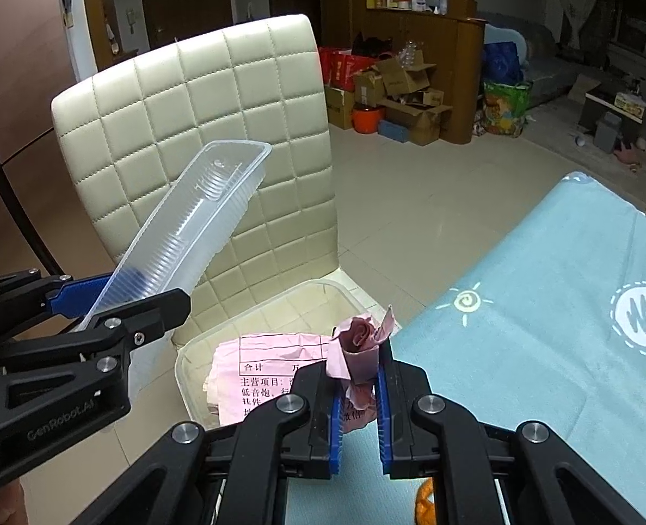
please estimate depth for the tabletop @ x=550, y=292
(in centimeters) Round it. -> Somewhere near 26 cm.
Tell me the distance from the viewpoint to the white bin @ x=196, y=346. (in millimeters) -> It's about 430 mm away.
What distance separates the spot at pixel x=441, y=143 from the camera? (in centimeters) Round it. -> 206 cm or so.
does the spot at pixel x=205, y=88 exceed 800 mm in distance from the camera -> no
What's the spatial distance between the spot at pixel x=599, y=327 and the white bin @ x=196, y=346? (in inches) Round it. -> My estimate is 19 in.
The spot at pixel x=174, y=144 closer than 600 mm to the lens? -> yes
